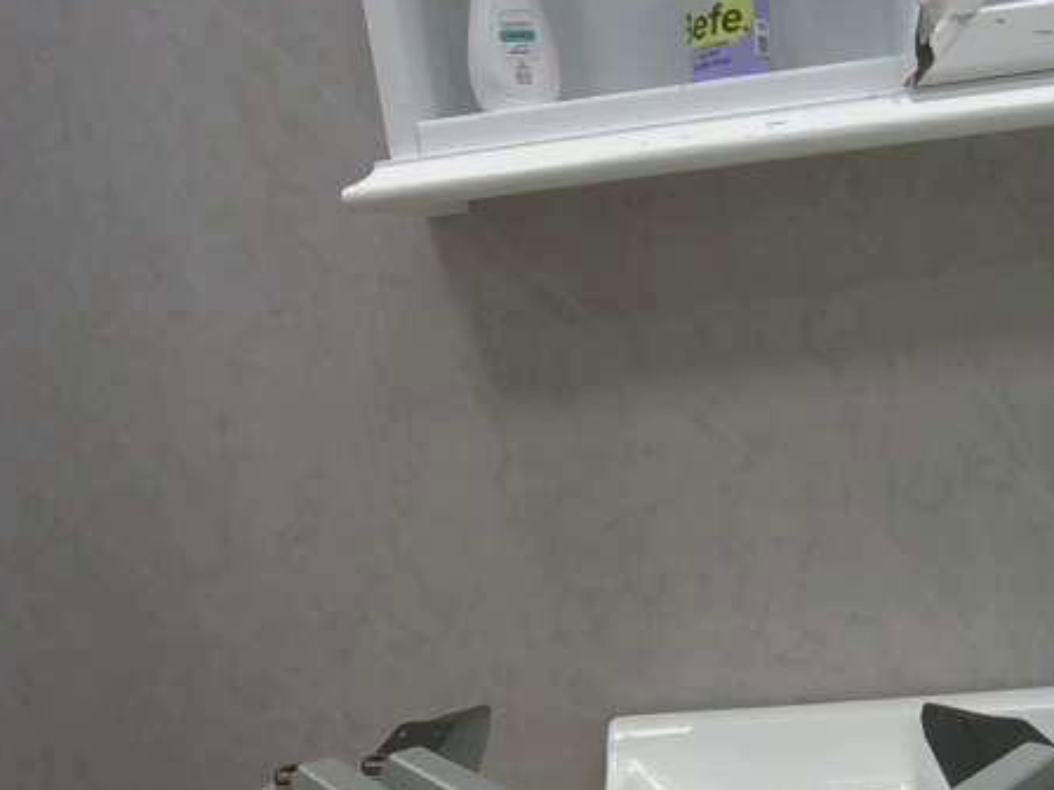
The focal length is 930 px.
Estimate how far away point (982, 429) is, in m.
0.603
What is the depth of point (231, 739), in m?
0.723
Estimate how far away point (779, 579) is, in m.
0.645
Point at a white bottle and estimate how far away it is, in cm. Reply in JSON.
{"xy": [511, 52], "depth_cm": 49.6}
